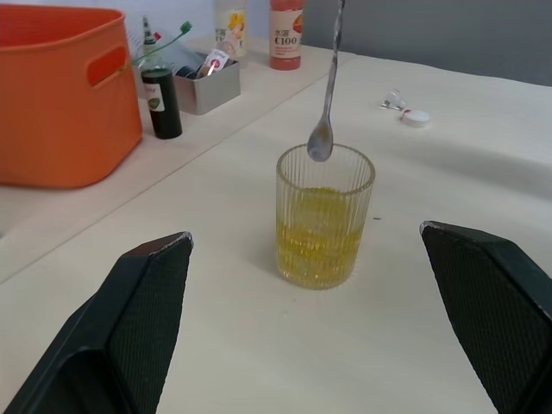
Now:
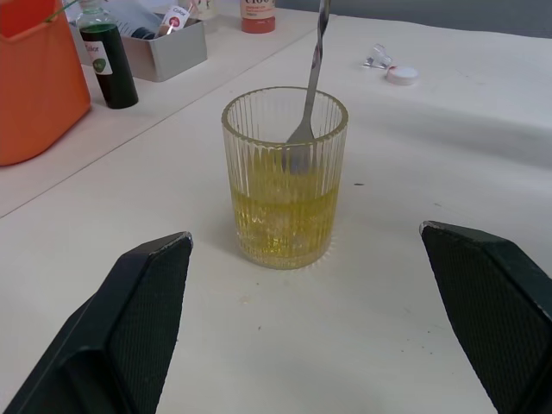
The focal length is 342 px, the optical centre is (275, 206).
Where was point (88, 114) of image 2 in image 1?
[140, 143]
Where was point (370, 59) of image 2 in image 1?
[387, 102]
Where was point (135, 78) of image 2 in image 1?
[180, 112]
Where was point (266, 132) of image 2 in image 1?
[304, 175]
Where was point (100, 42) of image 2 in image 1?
[157, 85]
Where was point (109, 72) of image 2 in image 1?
[162, 109]
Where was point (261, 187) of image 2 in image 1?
[303, 222]
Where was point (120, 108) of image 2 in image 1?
[166, 138]
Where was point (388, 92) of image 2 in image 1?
[402, 133]
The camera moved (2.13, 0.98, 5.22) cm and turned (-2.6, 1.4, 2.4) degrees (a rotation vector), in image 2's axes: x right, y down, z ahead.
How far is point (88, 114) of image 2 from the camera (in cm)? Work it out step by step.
Same point in image 1: (140, 143)
Lens distortion: small
With the camera's turn undone = (140, 143) rotated by (2.6, -1.4, -2.4) degrees = (126, 132)
Disparity in x = 126 − 88 = 38 px
Pixels from centre = 126 − 275 = -149 px
Depth = (focal length × move right − pixels from centre × move ahead) / disparity = (342 × 2.13 − (-149) × 5.22) / 38 = (728.46 − (-777.78)) / 38 = 1506.24 / 38 = 39.6 cm
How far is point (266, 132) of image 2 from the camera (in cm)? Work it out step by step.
Same point in image 1: (304, 175)
Lens distortion: small
With the camera's turn undone = (304, 175) rotated by (2.6, -1.4, -2.4) degrees = (294, 158)
Disparity in x = 294 − 266 = 28 px
Pixels from centre = 294 − 275 = 19 px
Depth = (focal length × move right − pixels from centre × move ahead) / disparity = (342 × 2.13 − 19 × 5.22) / 28 = (728.46 − 99.18) / 28 = 629.28 / 28 = 22.5 cm
